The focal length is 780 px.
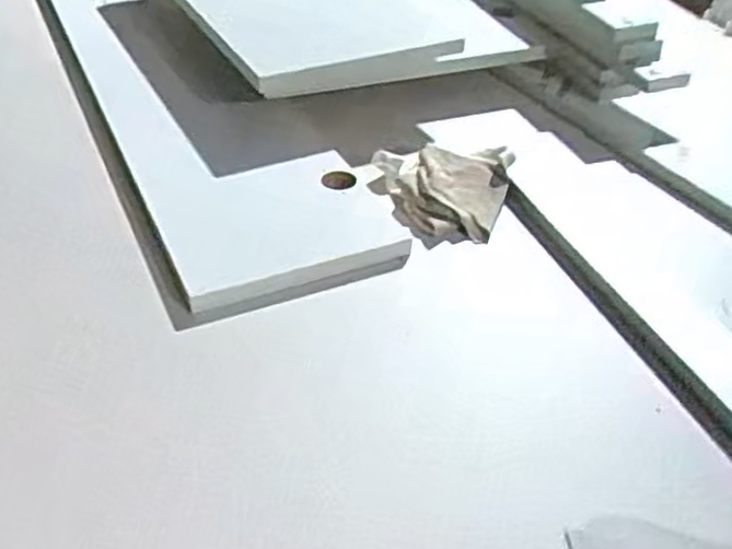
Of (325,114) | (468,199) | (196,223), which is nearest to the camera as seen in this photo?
(468,199)

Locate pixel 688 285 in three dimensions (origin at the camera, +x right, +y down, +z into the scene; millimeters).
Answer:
(390, 14, 938)

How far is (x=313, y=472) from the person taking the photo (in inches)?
30.28

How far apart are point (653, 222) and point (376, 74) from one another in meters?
0.378

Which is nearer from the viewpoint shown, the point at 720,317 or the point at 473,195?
the point at 473,195

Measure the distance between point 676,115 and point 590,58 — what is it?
0.482ft

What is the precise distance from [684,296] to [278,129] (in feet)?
1.805

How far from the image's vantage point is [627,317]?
724 millimetres

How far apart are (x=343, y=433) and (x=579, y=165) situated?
1.405 ft

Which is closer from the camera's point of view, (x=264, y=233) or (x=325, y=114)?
(x=264, y=233)

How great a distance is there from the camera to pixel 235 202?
850mm

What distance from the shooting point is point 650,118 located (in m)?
1.030

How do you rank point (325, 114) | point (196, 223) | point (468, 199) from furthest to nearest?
point (325, 114) > point (196, 223) > point (468, 199)

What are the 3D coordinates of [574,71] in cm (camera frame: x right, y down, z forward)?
(26.7, -26.0, 99.3)

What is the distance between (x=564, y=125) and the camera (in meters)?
1.071

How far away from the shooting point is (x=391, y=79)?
94.3cm

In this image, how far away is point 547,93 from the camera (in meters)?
1.021

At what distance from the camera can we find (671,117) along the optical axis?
102.4cm

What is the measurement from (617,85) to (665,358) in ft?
1.350

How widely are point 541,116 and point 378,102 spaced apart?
237 mm

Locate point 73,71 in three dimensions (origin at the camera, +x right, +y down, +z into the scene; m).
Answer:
(-0.391, -0.272, 1.037)

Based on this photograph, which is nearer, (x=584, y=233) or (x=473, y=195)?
(x=473, y=195)

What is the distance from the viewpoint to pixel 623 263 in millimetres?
957
